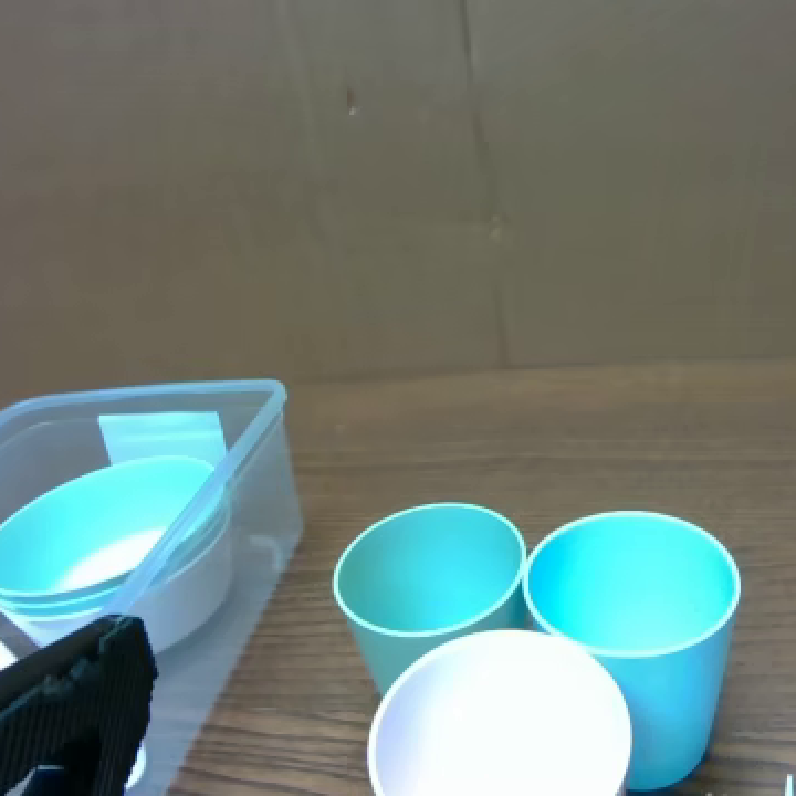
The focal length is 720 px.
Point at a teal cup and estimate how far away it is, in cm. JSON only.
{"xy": [633, 573], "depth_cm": 29.5}
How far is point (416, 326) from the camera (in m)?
0.634
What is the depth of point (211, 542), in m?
0.329
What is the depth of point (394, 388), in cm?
64.0
